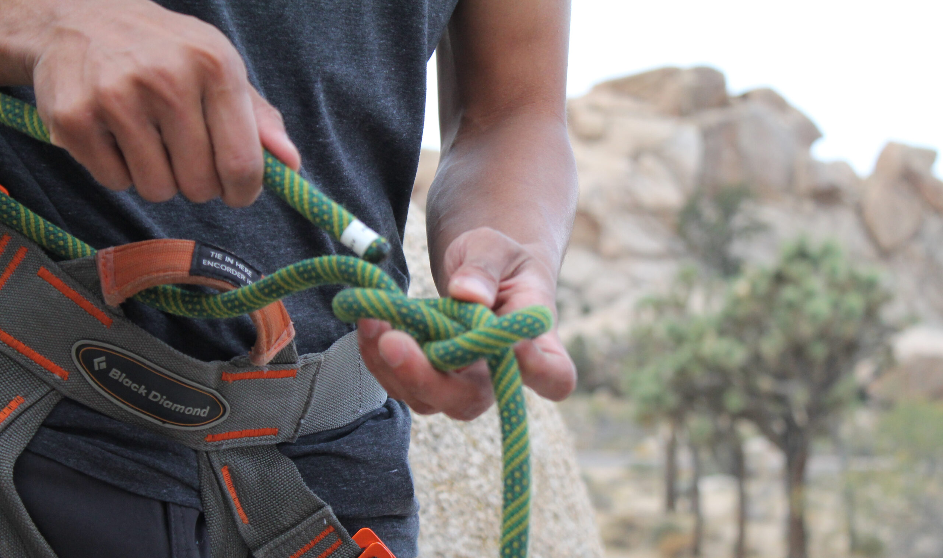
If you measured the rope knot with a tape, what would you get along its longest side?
71 millimeters

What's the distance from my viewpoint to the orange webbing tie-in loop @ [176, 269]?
386 millimeters

